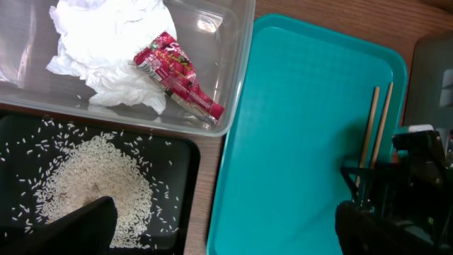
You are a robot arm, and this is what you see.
How far must I push the gripper forward so the fingertips line up with the black tray located at (19, 125)? Report lengths in mm. Return JSON.
=> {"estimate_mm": 197}
Tell me the sideways distance I'd have to cover to line up with the black tray located at (19, 125). Report lengths in mm. Return JSON. Positive means right.
=> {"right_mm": -270}
